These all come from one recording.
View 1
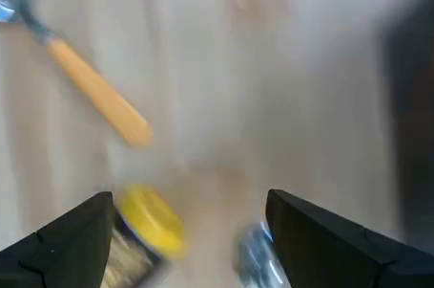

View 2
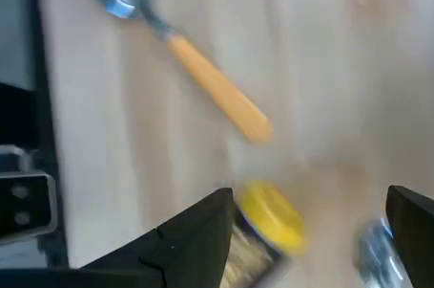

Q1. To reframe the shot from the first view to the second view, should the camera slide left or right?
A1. left

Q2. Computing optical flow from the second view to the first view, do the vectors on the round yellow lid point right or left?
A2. left

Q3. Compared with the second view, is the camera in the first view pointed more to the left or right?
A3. right

